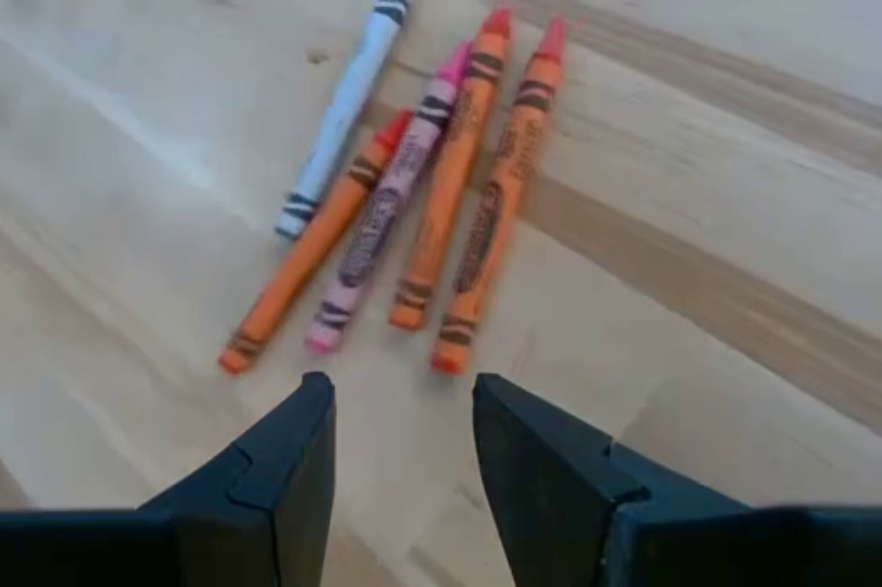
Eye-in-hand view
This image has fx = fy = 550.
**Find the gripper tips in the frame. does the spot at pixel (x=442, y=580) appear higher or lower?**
lower

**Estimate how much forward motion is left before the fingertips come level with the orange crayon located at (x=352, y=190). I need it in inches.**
2.3 inches

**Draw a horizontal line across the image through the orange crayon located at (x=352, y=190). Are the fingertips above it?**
no

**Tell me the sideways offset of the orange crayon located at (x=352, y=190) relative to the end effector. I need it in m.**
left by 0.013 metres

